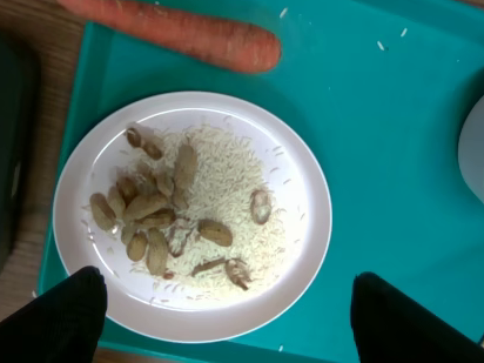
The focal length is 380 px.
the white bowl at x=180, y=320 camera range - 28.8 cm
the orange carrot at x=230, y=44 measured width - 2.1 cm
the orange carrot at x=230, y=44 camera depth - 21.7 cm
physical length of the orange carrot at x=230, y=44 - 12.8 cm
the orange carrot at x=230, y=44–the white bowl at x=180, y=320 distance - 20.5 cm
